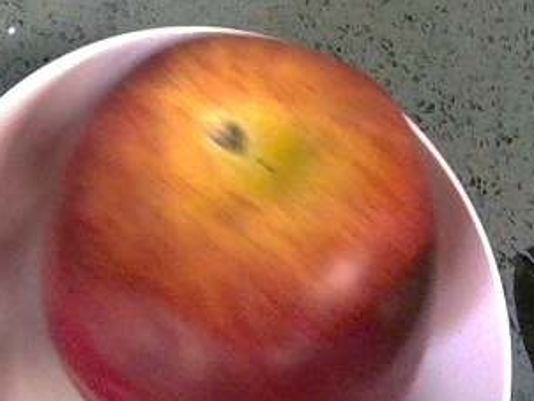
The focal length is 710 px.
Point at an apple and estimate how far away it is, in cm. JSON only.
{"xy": [241, 241], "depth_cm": 9.9}
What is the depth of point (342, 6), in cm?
21.0
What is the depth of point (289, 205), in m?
0.101
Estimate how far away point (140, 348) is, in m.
0.101
